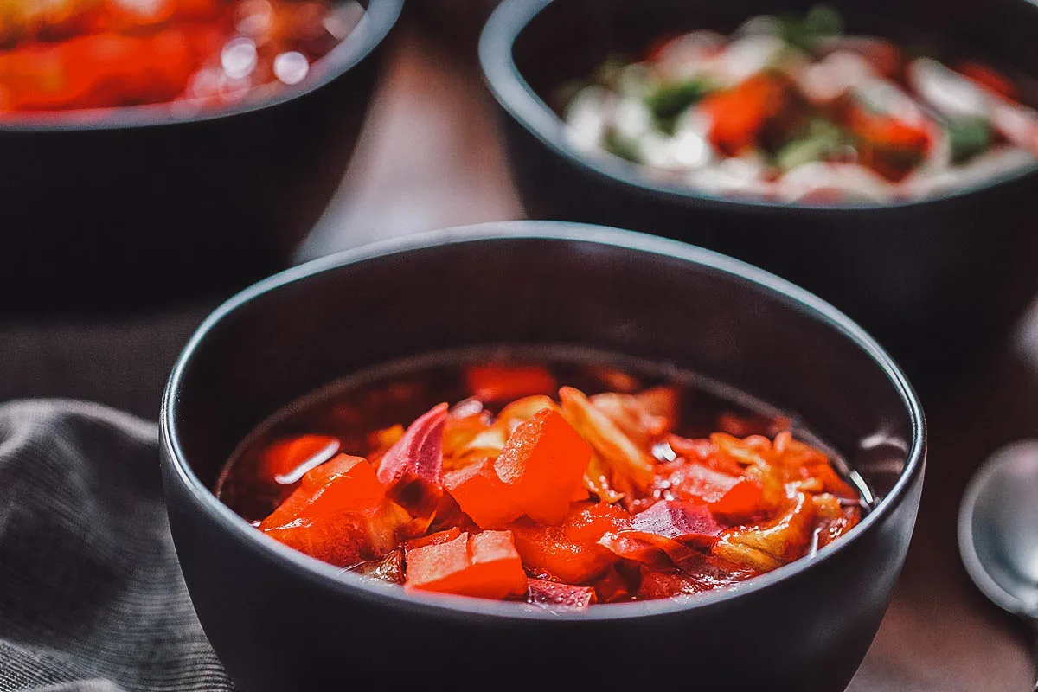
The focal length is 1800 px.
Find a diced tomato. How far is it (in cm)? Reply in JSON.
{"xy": [338, 514], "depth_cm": 31.8}
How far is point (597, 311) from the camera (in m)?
0.391
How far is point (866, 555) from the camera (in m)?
0.294
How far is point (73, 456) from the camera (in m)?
0.387
